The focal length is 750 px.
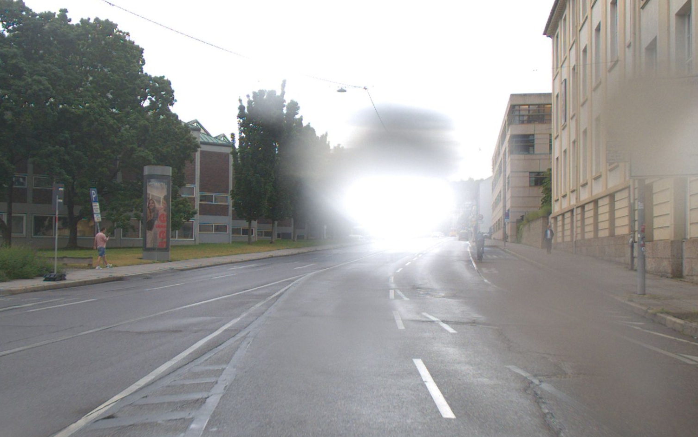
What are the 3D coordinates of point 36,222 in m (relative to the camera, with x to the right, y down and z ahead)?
(-24.37, 0.34, 57.58)

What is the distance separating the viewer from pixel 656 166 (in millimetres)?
17930

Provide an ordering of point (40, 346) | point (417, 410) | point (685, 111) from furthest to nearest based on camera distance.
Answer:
1. point (685, 111)
2. point (40, 346)
3. point (417, 410)

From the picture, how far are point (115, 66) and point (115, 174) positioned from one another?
800 cm

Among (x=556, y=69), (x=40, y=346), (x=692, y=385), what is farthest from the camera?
(x=556, y=69)

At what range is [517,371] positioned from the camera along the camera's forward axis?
28.0 ft

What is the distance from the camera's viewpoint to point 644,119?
18066mm

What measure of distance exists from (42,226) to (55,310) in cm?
5288

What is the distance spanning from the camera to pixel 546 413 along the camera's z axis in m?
6.76

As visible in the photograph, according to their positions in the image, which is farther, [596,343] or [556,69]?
[556,69]

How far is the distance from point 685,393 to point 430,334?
457 centimetres

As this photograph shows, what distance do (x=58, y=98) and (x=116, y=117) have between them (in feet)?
17.9

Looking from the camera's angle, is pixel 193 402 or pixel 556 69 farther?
pixel 556 69

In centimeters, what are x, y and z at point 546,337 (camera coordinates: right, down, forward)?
(292, 169, 1124)

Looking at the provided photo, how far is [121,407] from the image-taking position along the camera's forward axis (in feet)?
21.3

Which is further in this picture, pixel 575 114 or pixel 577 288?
pixel 575 114

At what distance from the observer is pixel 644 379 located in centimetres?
818

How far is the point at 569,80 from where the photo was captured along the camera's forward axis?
52.5 m

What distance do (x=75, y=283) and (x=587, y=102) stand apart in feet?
107

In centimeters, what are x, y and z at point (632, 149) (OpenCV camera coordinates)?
(674, -155, 1815)

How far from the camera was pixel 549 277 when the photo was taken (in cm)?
2576

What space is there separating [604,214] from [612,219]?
1775mm

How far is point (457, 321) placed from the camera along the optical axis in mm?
13077
